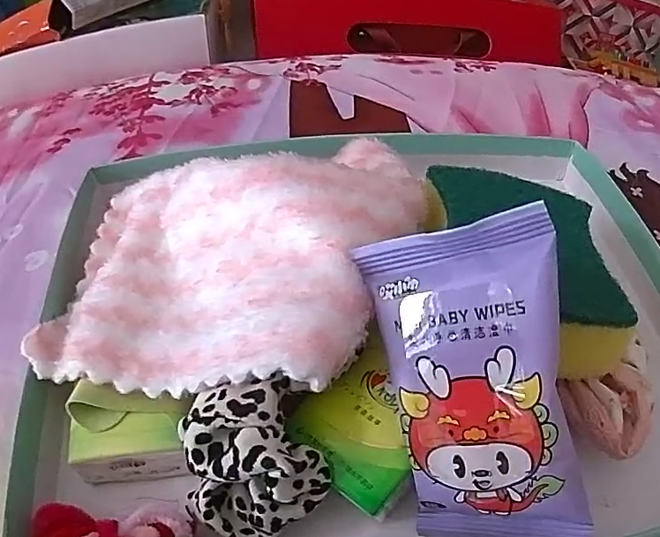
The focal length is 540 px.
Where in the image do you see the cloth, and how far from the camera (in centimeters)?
[211, 274], 19.3 centimeters

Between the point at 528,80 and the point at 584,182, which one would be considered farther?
the point at 528,80

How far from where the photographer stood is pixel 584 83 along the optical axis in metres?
0.437

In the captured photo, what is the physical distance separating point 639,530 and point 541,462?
0.083 meters

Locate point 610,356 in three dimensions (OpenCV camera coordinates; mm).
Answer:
(96, 25, 167)

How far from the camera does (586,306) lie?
160mm

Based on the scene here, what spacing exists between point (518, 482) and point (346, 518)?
6.6 centimetres

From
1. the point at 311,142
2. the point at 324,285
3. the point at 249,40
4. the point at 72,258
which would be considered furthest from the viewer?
the point at 249,40

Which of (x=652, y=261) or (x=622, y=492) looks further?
(x=652, y=261)

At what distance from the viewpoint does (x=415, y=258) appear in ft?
0.512

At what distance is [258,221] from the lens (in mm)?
190

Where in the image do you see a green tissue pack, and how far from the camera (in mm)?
(114, 441), 172 mm

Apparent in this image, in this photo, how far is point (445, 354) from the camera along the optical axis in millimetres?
150

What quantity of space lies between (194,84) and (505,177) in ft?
0.911

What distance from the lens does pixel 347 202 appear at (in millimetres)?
186

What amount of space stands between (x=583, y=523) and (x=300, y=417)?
0.320 ft

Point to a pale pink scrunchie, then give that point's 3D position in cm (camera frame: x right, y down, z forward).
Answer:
[607, 409], at (10.0, 4.5, 17.2)

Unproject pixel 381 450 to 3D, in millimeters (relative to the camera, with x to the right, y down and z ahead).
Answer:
(17, 57, 165)

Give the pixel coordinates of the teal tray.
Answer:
(33, 389)

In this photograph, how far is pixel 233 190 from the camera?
0.195 m

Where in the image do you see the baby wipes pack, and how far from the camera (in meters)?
(482, 389), 0.145 meters

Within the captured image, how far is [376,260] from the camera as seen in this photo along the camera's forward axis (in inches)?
6.51

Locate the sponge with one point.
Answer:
[562, 267]
